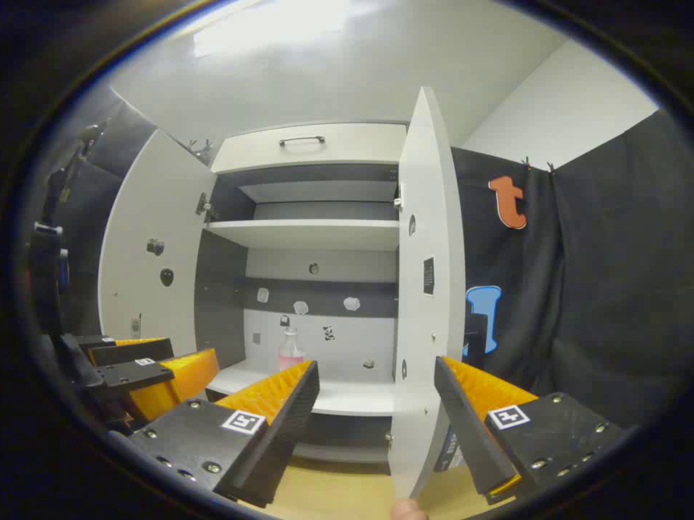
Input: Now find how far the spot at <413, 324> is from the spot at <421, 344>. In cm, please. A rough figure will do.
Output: about 5 cm
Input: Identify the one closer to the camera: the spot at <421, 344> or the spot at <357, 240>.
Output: the spot at <421, 344>
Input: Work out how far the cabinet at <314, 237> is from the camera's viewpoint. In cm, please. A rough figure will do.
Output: about 57 cm
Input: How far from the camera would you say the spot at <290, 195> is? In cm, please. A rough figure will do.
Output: about 67 cm
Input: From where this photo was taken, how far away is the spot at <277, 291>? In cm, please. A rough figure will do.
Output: about 73 cm
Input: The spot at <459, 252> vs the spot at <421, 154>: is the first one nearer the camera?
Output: yes
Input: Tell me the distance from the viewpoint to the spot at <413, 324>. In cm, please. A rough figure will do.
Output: about 30 cm
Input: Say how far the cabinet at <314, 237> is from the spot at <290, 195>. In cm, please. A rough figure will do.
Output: about 21 cm
